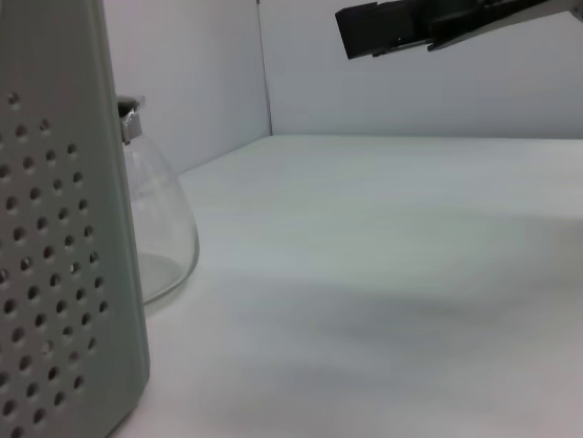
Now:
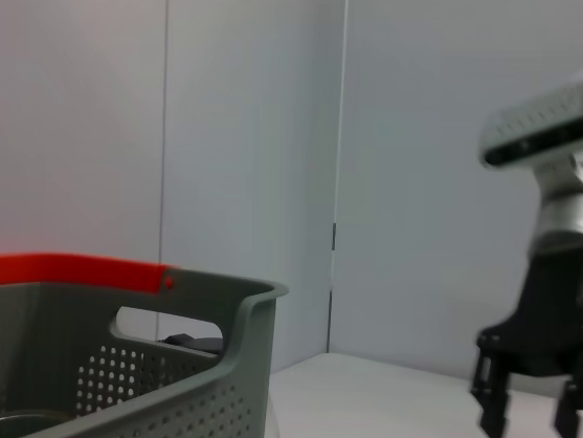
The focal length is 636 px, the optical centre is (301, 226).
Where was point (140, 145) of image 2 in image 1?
out of view
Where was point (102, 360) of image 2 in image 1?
out of view
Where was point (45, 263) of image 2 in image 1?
out of view
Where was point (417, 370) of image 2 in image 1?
[378, 135]
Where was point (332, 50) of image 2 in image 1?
out of view
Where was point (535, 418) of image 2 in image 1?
[525, 159]
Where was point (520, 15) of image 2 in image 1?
out of view
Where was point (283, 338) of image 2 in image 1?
[208, 119]
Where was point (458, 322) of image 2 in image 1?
[423, 66]
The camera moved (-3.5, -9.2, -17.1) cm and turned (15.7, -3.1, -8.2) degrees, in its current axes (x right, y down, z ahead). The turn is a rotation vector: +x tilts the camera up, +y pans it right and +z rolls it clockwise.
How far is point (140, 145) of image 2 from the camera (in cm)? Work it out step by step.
Same point in image 1: out of view, so can't triangulate
Depth: about 63.8 cm
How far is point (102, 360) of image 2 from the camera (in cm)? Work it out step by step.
Same point in image 1: out of view, so can't triangulate
Depth: about 52.4 cm
